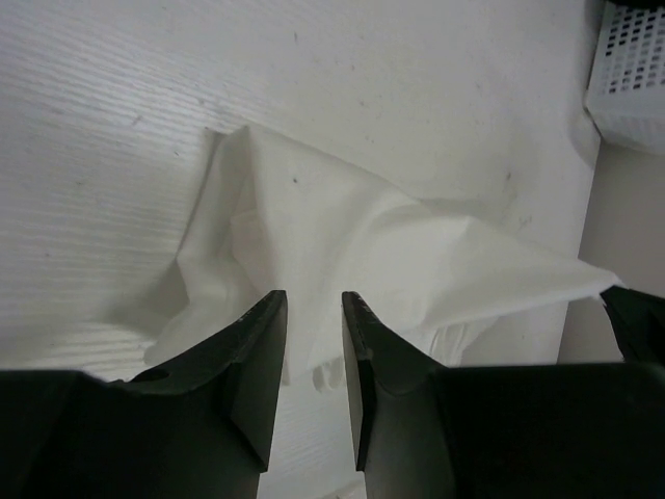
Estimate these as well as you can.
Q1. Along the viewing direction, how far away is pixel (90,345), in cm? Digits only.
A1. 15

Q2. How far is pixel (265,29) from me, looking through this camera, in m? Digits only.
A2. 0.19

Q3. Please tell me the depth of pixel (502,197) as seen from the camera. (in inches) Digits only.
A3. 16

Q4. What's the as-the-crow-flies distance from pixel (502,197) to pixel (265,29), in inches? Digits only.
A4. 12

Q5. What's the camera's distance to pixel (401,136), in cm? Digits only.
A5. 27

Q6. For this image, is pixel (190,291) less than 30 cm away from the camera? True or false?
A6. true

